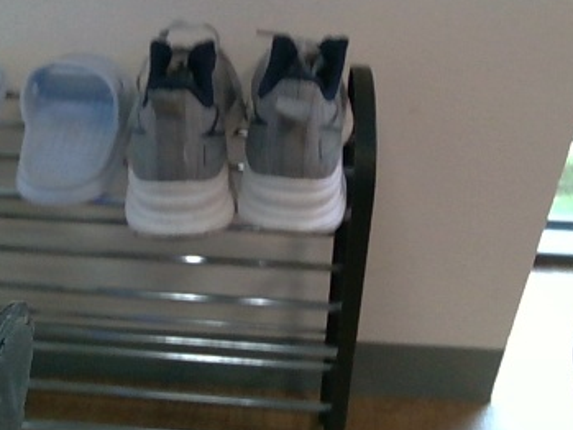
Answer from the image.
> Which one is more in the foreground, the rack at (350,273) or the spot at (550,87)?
the rack at (350,273)
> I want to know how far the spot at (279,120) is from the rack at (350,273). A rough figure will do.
approx. 130 millimetres
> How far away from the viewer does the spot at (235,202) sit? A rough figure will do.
approx. 529 millimetres
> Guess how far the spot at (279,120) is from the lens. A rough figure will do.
approx. 467 millimetres
